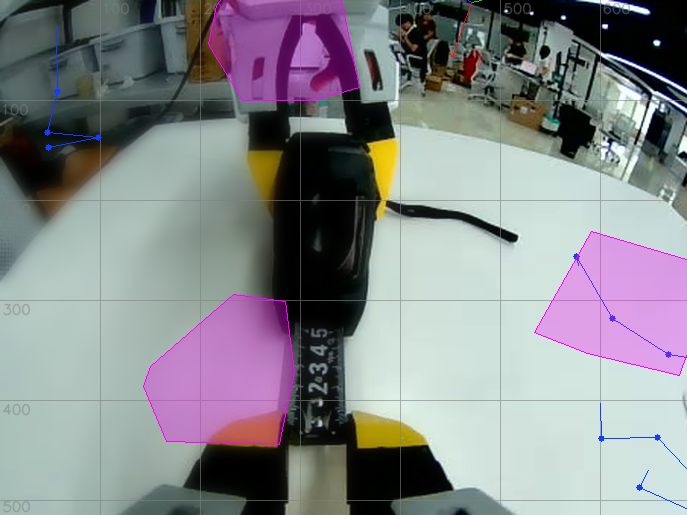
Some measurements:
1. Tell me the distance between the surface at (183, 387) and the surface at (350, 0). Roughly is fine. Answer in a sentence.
The surface at (183, 387) and the surface at (350, 0) sit about 21 cm from each other.
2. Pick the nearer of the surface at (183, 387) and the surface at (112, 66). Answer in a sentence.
Of the surface at (183, 387) and the surface at (112, 66), the lower depth value goes to the surface at (183, 387).
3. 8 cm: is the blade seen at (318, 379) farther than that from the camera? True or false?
true
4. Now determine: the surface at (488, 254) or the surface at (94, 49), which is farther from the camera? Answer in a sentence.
Of the surface at (488, 254) and the surface at (94, 49), the one farther from the camera is the surface at (94, 49).
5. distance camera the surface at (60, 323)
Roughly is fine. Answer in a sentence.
The camera sees the surface at (60, 323) at a depth of 14 cm.
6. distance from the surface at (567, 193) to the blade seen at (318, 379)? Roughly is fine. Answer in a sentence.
The vector from the surface at (567, 193) to the blade seen at (318, 379) has a length of 41 cm.
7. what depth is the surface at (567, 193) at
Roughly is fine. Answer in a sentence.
From the lens, the surface at (567, 193) is about 35 cm away.
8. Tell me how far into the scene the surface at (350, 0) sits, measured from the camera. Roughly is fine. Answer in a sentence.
The image puts the surface at (350, 0) at a depth of 12 cm.
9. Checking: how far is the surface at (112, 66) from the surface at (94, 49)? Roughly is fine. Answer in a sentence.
Taking depth into account, the surface at (112, 66) and the surface at (94, 49) are 14 cm apart.
